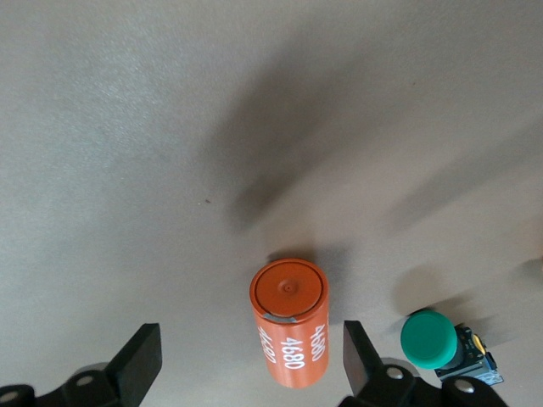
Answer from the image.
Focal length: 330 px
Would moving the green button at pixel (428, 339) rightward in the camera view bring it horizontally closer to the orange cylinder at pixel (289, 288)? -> no
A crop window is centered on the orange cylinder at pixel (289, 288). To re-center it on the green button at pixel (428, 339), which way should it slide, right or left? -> right
